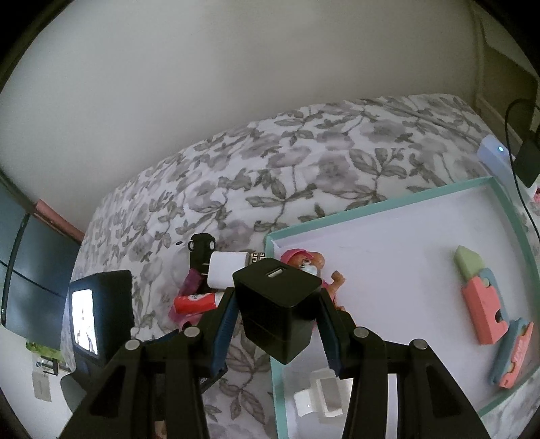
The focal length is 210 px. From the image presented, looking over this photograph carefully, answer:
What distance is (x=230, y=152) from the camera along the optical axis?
1.171 feet

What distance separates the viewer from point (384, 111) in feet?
0.882

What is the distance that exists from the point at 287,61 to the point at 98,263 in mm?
661

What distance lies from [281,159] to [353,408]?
0.992ft

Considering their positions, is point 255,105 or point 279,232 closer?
point 279,232

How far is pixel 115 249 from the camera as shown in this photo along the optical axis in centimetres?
39.3

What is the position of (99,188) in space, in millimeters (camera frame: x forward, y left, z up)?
(617, 724, 206)

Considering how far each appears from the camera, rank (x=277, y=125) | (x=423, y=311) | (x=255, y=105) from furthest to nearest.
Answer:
(x=255, y=105)
(x=277, y=125)
(x=423, y=311)

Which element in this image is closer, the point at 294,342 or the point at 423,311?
the point at 294,342

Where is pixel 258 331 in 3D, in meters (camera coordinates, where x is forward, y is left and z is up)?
(0.109, 0.009, -0.053)

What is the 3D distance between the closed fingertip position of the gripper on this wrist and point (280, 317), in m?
0.042

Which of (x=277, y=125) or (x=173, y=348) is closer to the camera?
(x=173, y=348)

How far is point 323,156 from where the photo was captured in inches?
10.33

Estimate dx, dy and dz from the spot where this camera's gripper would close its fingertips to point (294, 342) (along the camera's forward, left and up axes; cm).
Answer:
(-3.1, -1.0, -1.8)

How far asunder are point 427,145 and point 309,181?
18.2cm

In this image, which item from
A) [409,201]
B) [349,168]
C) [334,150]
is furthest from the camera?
[334,150]

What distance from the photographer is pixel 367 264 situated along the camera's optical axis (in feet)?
0.593

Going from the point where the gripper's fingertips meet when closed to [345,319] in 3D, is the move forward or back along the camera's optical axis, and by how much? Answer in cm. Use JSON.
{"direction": "back", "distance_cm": 4.7}

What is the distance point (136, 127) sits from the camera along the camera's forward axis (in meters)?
0.419

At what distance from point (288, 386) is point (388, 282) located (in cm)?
13.3

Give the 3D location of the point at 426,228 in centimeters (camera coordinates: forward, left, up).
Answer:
(16.9, -15.4, 0.9)

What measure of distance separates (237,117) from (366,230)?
1.260 feet

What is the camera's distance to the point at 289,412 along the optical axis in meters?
0.138

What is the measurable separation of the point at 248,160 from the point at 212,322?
0.292m

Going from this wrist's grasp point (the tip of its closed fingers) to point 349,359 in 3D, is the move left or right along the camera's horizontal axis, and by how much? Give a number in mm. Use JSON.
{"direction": "right", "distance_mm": 27}

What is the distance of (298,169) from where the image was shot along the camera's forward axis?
268 mm

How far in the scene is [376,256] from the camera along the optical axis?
0.591 feet
